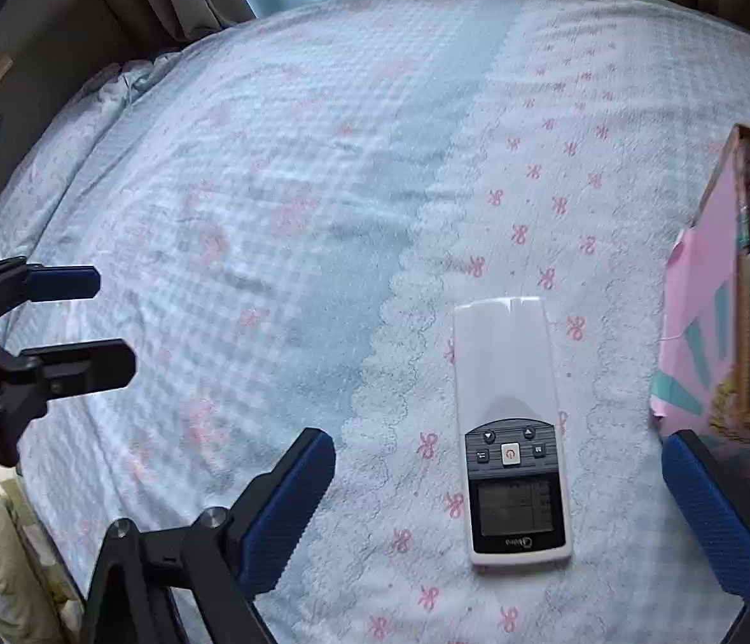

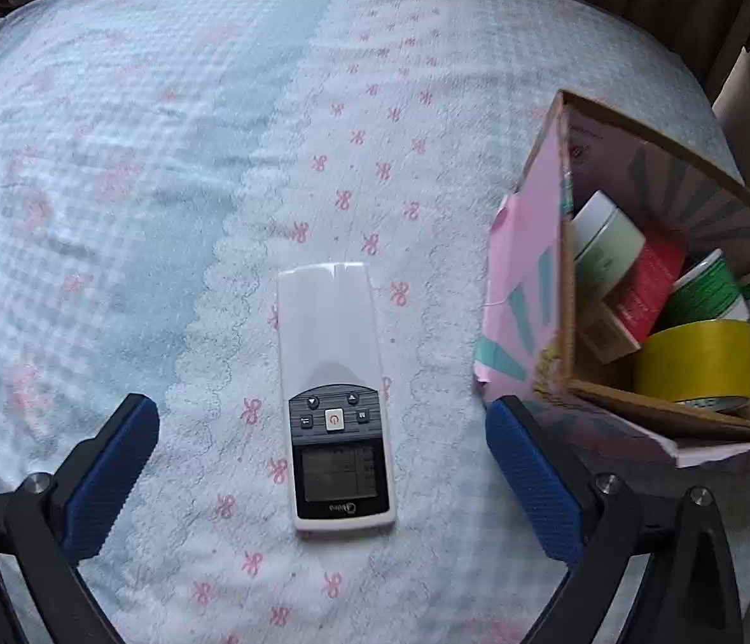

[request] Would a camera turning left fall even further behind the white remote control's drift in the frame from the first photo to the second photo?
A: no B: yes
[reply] A
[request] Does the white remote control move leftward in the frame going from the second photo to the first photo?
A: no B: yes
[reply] A
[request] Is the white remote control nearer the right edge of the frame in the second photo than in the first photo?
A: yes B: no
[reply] B
